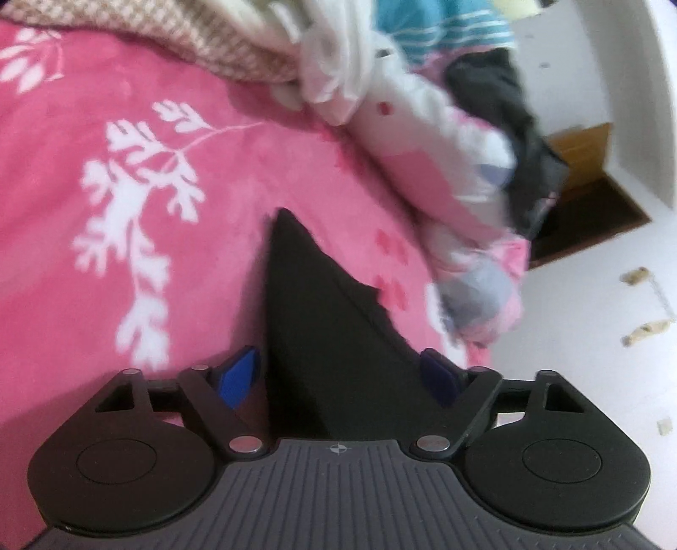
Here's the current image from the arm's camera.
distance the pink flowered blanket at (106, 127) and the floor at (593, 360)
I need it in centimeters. 202.7 centimetres
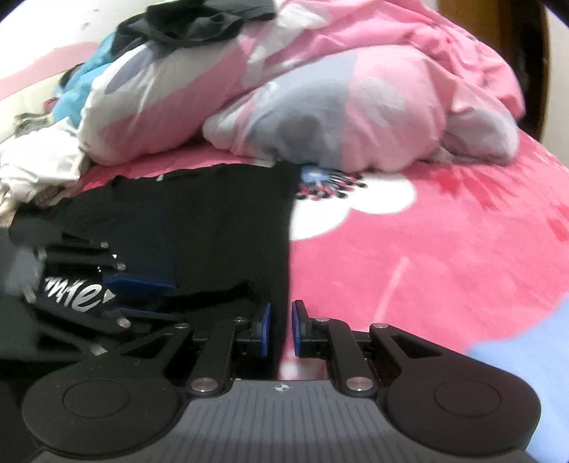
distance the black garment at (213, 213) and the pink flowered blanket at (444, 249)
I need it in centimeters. 20.6 centimetres
